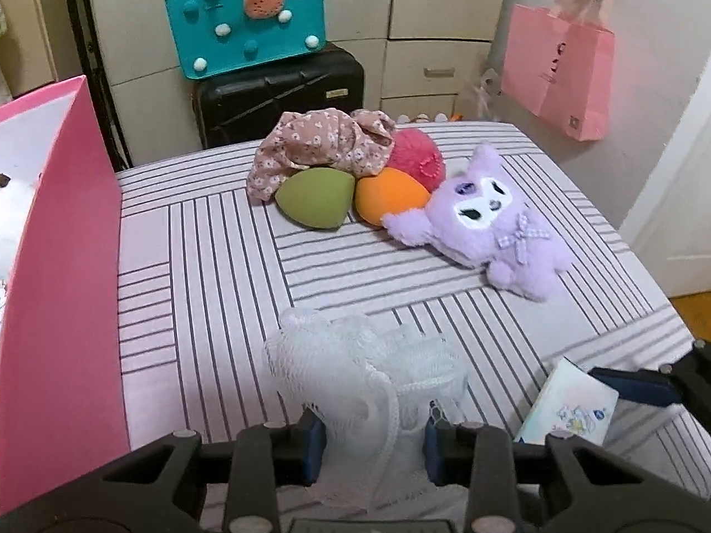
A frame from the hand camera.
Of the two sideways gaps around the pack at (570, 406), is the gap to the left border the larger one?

Yes

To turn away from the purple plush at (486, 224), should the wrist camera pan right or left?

Left

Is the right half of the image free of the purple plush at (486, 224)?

No

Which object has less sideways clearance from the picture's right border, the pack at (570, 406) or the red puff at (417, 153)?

The pack

